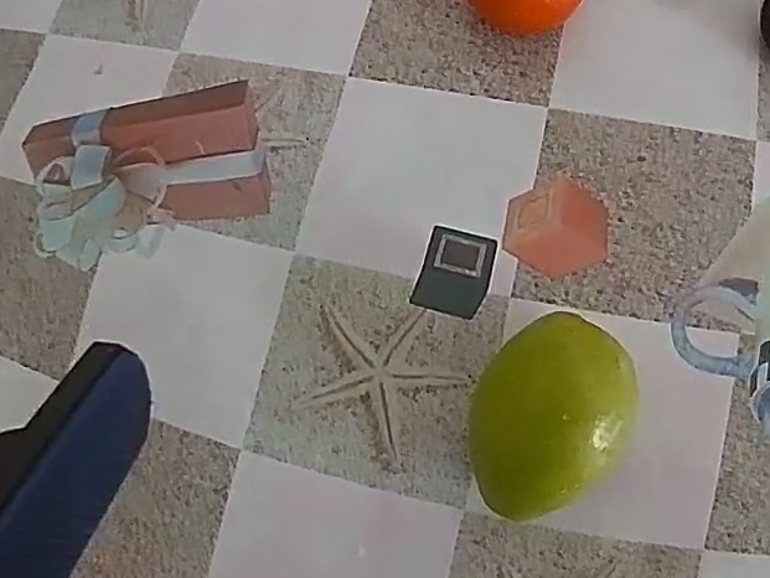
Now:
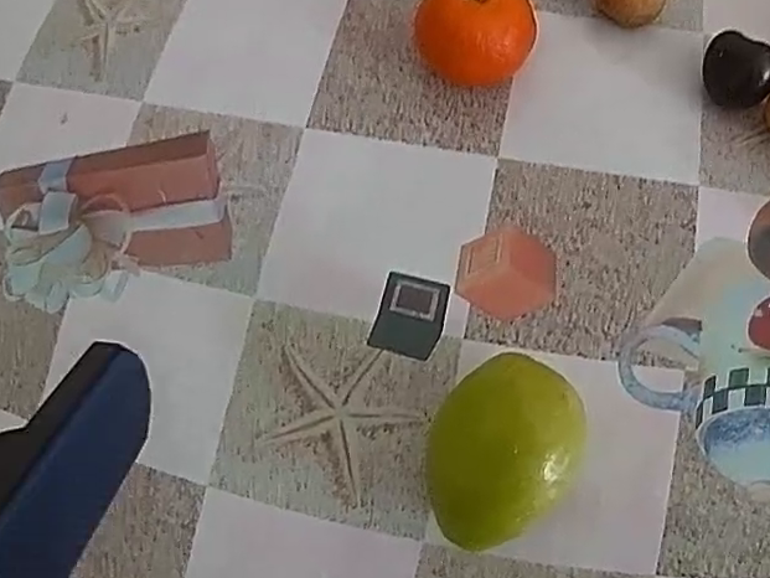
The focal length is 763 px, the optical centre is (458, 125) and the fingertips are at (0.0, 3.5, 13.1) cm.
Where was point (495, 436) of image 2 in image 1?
[542, 401]
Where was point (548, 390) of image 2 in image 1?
[599, 352]
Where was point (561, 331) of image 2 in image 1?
[612, 290]
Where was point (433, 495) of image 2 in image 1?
[475, 461]
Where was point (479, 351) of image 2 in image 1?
[527, 310]
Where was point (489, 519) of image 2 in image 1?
[533, 488]
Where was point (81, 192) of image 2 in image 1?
[115, 145]
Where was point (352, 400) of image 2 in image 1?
[394, 360]
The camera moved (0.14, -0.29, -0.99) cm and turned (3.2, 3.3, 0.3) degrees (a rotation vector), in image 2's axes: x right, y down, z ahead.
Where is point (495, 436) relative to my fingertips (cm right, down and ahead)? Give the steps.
Same point in image 1: (542, 401)
Lens distortion: too large to triangulate
Depth ≈ 17.1 cm
Right of the camera ≈ 0.9 cm
Down from the camera ≈ 7.4 cm
From the fingertips = (right, down, depth) - fingertips = (0.9, 7.4, 17.1) - (0.0, 3.5, 13.1) = (0.9, 3.9, 4.0) cm
Between the fingers? no
